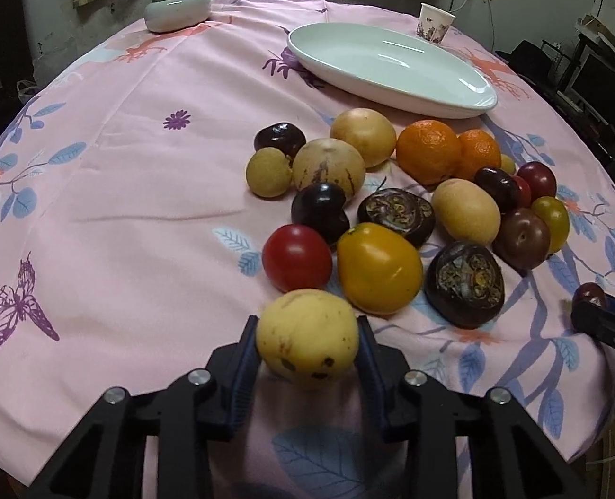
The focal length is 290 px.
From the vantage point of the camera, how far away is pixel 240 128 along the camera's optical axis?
0.688 ft

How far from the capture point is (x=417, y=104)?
0.703 feet

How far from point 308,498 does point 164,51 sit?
0.490 metres

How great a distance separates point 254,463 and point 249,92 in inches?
10.81

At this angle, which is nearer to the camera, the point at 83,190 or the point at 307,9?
the point at 83,190

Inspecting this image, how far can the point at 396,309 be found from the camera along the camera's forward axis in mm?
121

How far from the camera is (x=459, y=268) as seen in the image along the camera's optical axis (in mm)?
128

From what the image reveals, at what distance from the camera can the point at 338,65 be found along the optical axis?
0.931 feet

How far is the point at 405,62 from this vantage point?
0.326 m

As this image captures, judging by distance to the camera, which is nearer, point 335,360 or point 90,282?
point 335,360

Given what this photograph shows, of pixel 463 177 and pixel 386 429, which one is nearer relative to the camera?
pixel 386 429

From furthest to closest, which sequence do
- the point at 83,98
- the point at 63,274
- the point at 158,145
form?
the point at 83,98 → the point at 158,145 → the point at 63,274

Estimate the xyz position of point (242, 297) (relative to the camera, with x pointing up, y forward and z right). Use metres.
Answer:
(-0.023, 0.134, -0.031)

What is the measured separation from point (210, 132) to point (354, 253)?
15.8 centimetres

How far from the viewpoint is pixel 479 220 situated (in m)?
0.143

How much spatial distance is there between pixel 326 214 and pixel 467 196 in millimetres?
83

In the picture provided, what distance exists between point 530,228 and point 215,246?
0.604ft

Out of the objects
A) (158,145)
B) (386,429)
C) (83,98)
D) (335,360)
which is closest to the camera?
(386,429)

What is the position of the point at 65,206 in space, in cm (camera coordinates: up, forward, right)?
(3.0, 15.3, -17.2)

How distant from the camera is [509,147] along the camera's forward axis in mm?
246

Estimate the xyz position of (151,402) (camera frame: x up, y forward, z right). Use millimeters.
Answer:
(-46, 70, -47)

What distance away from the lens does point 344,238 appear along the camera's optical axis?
12.8cm

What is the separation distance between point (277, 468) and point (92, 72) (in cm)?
49.6
